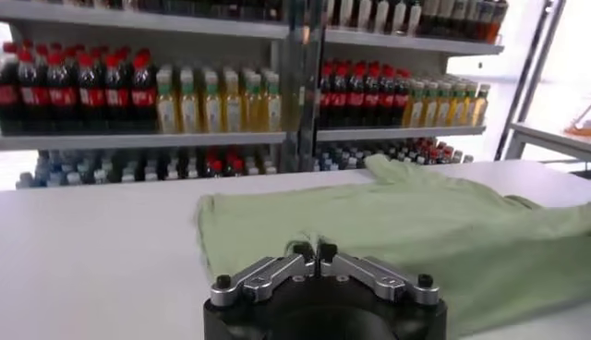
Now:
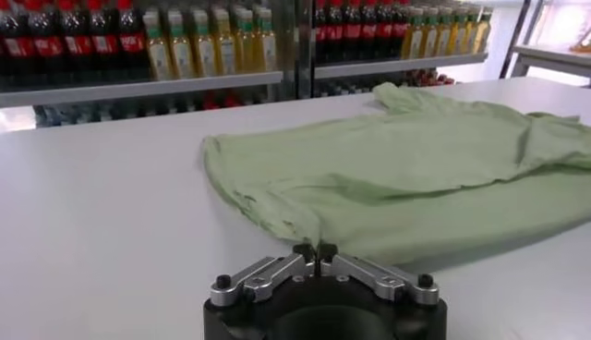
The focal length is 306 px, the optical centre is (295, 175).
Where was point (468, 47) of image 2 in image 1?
[467, 120]
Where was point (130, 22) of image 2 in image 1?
[143, 79]
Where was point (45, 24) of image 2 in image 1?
[63, 76]
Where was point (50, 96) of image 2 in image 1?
[56, 142]
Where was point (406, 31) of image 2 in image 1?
[407, 102]
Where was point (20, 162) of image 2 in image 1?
[1, 228]
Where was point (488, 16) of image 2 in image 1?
[484, 93]
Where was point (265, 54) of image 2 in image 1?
[270, 116]
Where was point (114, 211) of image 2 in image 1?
[87, 300]
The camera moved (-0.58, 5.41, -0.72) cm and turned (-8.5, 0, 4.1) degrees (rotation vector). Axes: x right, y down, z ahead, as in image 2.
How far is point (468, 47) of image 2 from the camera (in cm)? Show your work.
Same point in image 1: (467, 120)
Lens distortion: small
Corrected for the turn = (467, 120) rotated by (8.5, 0, -4.1) degrees = (468, 59)
Disparity in y = 59 - 47 = 12 px
Pixels from centre = 59 - 175 = -116 px
Depth = (focal length · move down - pixels from centre · move ahead) / disparity = (306 · 5.41 - (-116) · (-0.72)) / 12 = (1655.46 - 83.52) / 12 = 1571.94 / 12 = 131.0 cm
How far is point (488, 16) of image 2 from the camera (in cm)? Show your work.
Same point in image 1: (484, 93)
Lens distortion: small
Corrected for the turn = (484, 93) rotated by (8.5, 0, -4.1) degrees = (486, 28)
Disparity in y = 28 - 16 = 12 px
Pixels from centre = 28 - 175 = -147 px
Depth = (focal length · move down - pixels from centre · move ahead) / disparity = (306 · 5.41 - (-147) · (-0.72)) / 12 = (1655.46 - 105.84) / 12 = 1549.62 / 12 = 129.1 cm
